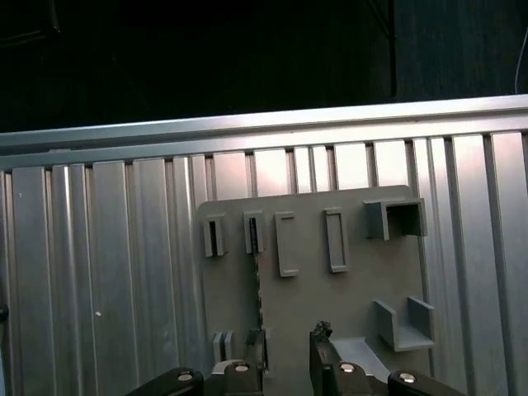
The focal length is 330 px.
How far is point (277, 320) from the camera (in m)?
0.308
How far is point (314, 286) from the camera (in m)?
0.309
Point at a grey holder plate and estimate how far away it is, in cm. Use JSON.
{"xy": [331, 261], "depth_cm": 30.1}
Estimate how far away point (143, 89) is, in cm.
113.6
